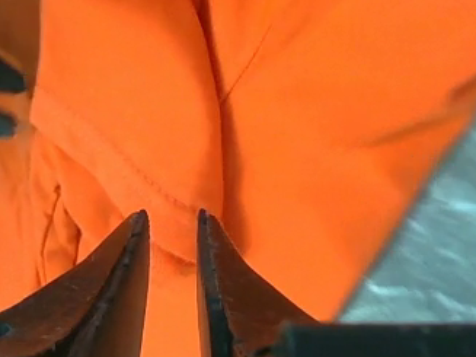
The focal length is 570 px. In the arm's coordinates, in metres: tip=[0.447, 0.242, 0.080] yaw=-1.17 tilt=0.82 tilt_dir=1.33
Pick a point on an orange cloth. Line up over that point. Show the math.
Orange cloth: pixel (275, 0)
Spot straight below the gripper: (288, 156)
Gap right in the picture ≈ -0.006 m
Gap up in the picture ≈ 0.049 m
Picture right, in the arm's axes = (cos(yaw), sin(yaw)) = (cos(-1.17), sin(-1.17)) = (0.390, -0.921)
Picture up, in the arm's axes = (-sin(yaw), cos(yaw)) = (0.921, 0.390)
Move = gap right · picture right + gap up · picture up = -0.006 · (0.390, -0.921) + 0.049 · (0.921, 0.390) = (0.043, 0.025) m
Goal = tip + move = (0.447, 0.242) + (0.043, 0.025) = (0.490, 0.267) m
Distance to move = √(0.043² + 0.025²) = 0.050 m
Already lined up (within 0.02 m)? 0.050 ≥ 0.02, so no
